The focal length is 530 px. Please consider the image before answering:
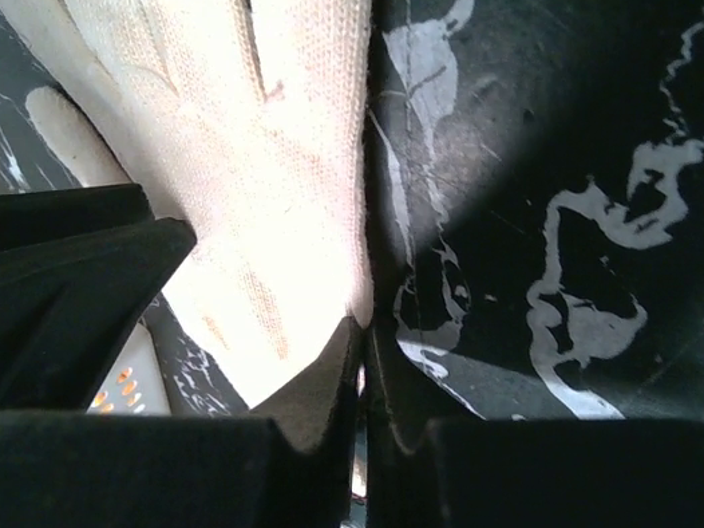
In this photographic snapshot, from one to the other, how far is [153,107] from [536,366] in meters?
0.116

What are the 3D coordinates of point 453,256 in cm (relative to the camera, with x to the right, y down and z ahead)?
(2.2, -0.2, 11.6)

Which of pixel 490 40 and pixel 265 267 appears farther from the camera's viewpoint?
pixel 265 267

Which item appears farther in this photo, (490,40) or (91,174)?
(91,174)

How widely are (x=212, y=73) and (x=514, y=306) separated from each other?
0.279ft

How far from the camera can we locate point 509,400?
136 mm

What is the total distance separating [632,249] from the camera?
0.293ft

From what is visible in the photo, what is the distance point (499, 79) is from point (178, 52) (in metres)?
0.076

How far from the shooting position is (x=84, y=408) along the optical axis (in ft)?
0.509

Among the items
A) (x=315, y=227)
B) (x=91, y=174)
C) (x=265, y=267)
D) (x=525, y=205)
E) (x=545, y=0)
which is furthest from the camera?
(x=91, y=174)

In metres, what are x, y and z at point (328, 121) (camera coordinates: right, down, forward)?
(-0.005, -0.029, 0.107)

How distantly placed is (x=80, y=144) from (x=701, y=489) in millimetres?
195

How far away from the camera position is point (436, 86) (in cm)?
9.2

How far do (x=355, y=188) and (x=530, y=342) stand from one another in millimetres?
53

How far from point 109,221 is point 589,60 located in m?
0.145

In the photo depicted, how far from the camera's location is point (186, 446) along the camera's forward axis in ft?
0.105

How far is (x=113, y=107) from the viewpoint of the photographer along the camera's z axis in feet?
0.499

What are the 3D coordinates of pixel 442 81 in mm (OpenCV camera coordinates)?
(16, -32, 91)

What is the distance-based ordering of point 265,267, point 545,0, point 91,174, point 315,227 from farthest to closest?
point 91,174
point 265,267
point 315,227
point 545,0

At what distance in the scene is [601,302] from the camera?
100 mm

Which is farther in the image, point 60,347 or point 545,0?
point 60,347

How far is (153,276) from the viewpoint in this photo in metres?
0.156

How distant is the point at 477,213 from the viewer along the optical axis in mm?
104
